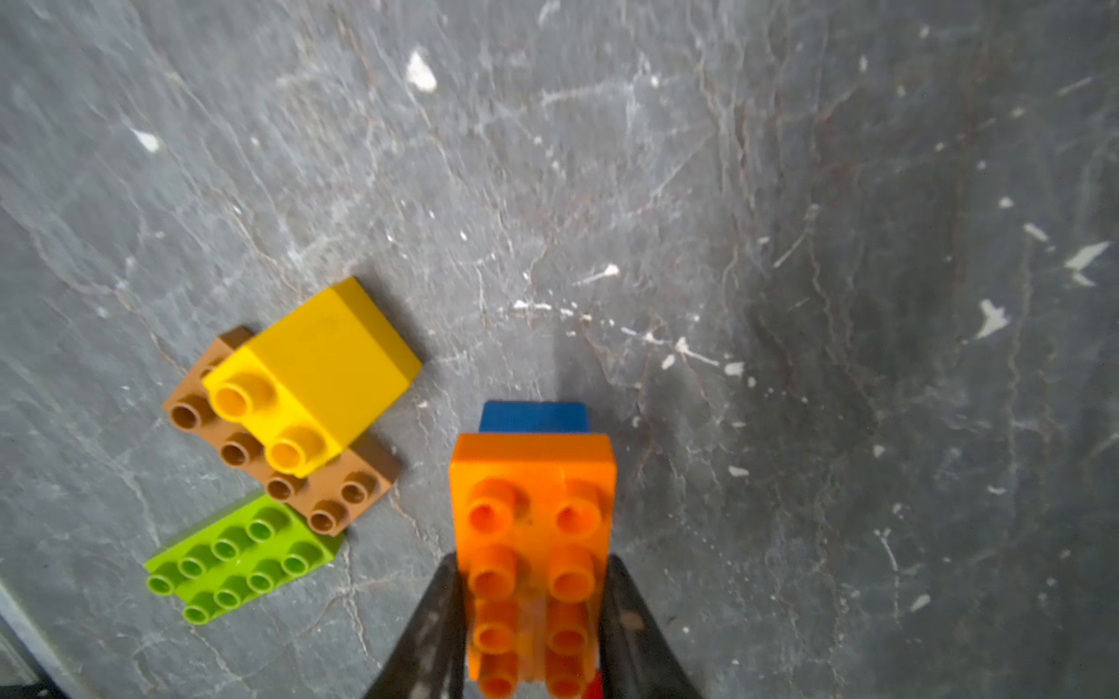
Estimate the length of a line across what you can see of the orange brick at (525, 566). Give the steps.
Real size ≈ 3.0 cm
Edges: (459, 566), (605, 566)
Size in pixels = 605 - 459 = 146 px
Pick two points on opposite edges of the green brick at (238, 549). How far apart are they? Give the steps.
Real size ≈ 3.0 cm
Edges: (219, 514), (262, 594)
Size in pixels = √((262 - 219)² + (594 - 514)²) = 91 px
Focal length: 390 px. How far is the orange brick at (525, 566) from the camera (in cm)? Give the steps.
Distance from the camera = focal length × real size / size in pixels = 390 × 3.0 / 146 = 8.0 cm
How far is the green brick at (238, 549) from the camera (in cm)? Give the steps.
Distance from the camera = focal length × real size / size in pixels = 390 × 3.0 / 91 = 12.9 cm
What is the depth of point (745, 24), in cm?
8.8
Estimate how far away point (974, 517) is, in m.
0.14
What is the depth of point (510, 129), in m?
0.10
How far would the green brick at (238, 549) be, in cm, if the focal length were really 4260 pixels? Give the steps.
Distance from the camera = focal length × real size / size in pixels = 4260 × 3.0 / 91 = 140.4 cm
